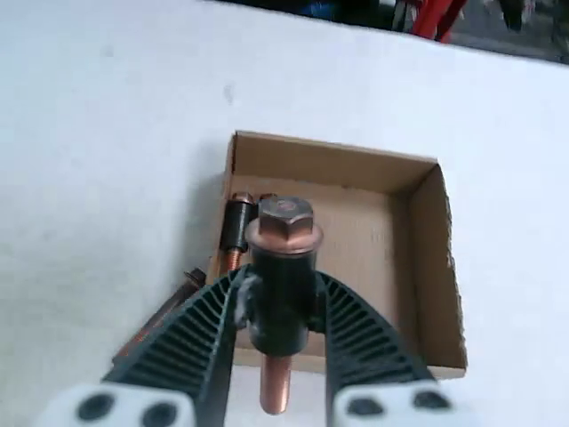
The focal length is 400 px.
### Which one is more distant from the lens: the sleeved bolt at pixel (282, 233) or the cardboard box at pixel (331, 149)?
cardboard box

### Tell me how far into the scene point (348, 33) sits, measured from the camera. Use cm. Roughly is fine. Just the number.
43

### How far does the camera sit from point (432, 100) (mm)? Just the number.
407

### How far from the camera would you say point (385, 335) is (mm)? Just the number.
97

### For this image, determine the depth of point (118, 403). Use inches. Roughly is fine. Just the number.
3

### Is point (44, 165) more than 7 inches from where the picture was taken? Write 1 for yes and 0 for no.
1

